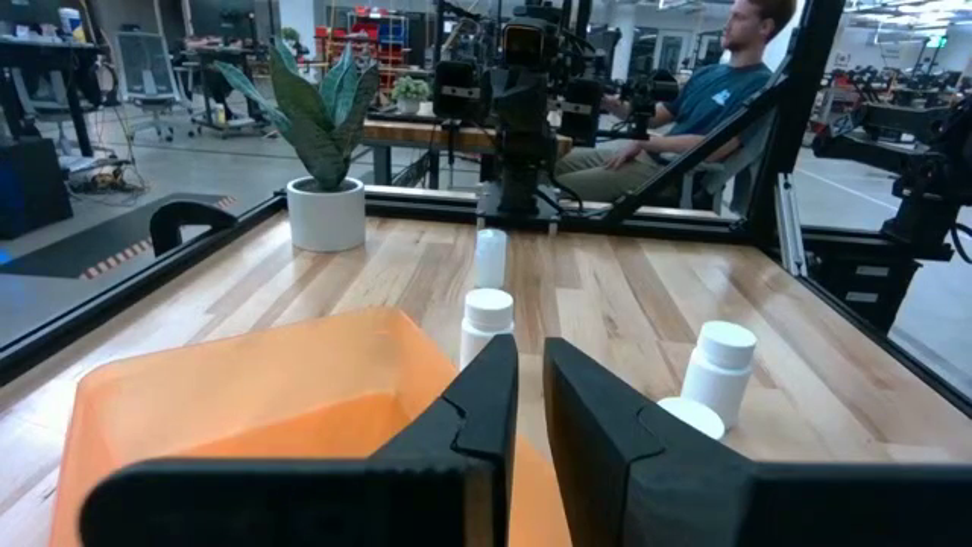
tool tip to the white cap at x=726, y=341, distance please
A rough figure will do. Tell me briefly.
262 millimetres, roughly.

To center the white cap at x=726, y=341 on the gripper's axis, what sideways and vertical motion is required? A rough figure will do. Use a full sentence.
It's 147 millimetres right and 95 millimetres down in the gripper's frame.

